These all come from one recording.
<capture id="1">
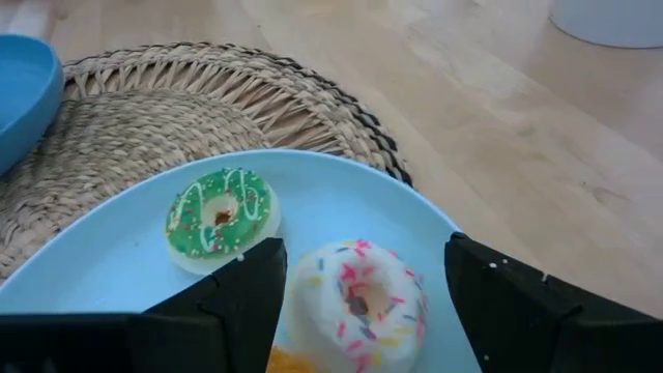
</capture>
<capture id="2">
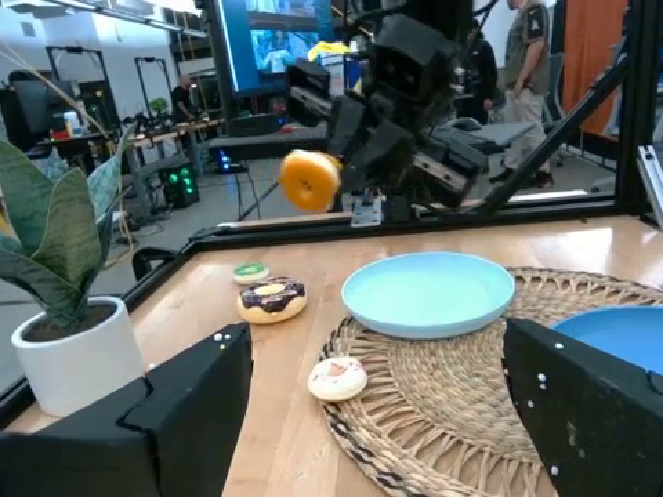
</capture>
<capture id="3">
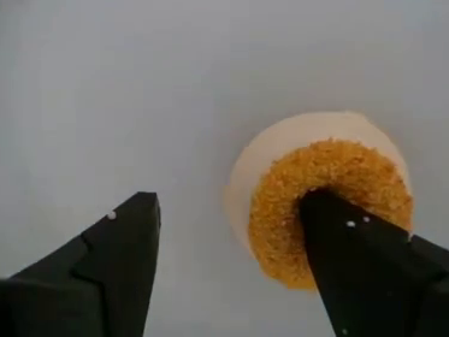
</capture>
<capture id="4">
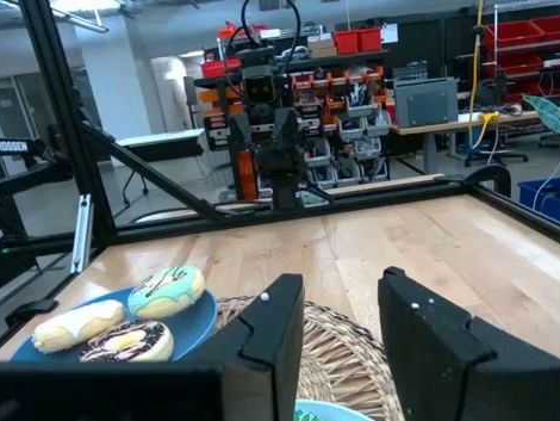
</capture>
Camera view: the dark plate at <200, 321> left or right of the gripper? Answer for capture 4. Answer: left
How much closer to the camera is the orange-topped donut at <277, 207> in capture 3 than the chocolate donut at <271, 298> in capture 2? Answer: 16.3 inches
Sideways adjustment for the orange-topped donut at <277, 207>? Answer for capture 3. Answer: 0.4 inches to the right
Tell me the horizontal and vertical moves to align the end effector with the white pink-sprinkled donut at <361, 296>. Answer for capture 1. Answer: 0.1 inches to the left, 0.5 inches down
